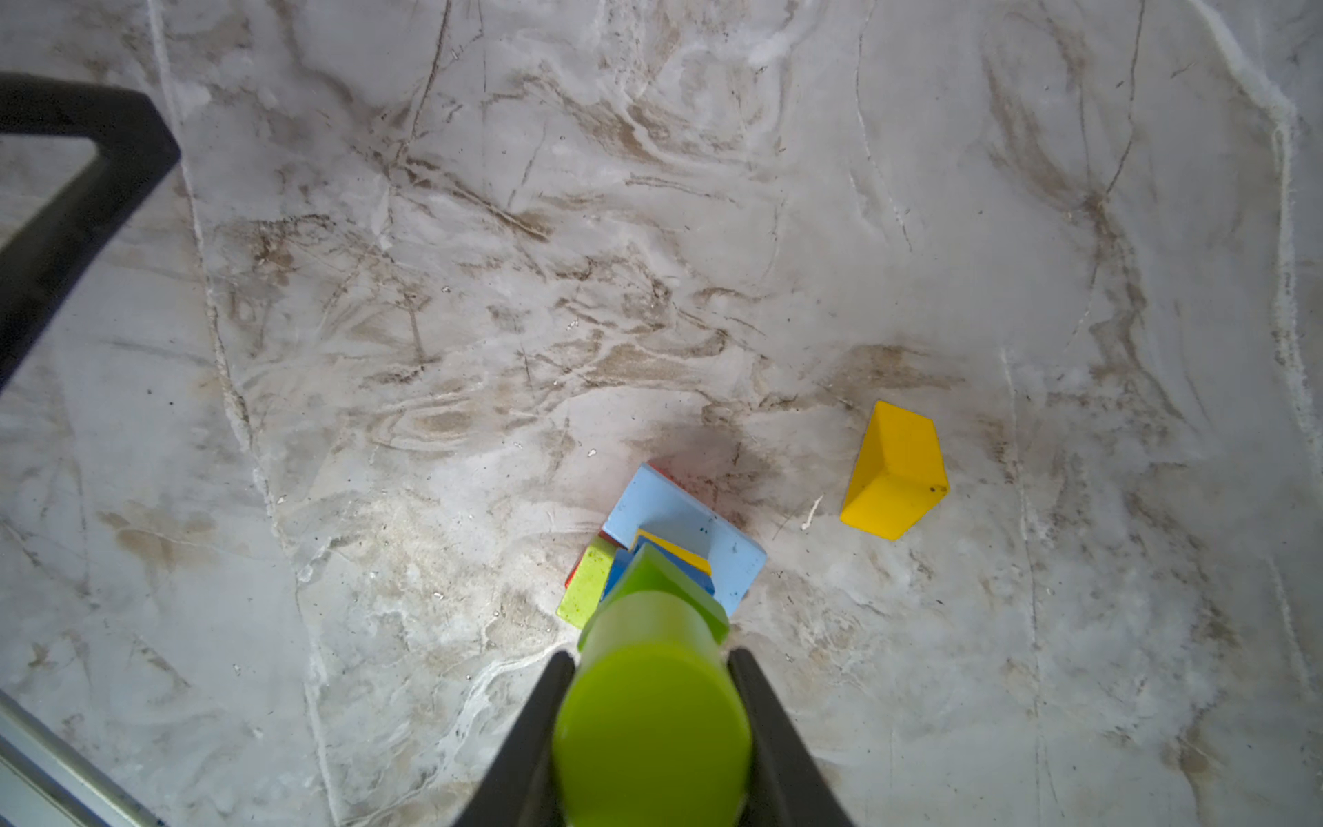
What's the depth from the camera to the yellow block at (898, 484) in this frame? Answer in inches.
7.9in or so.

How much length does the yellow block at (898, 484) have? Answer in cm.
Probably 5.7cm.

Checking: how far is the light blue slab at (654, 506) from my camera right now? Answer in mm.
Maybe 181mm.

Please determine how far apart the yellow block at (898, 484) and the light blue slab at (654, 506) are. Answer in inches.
~4.2in

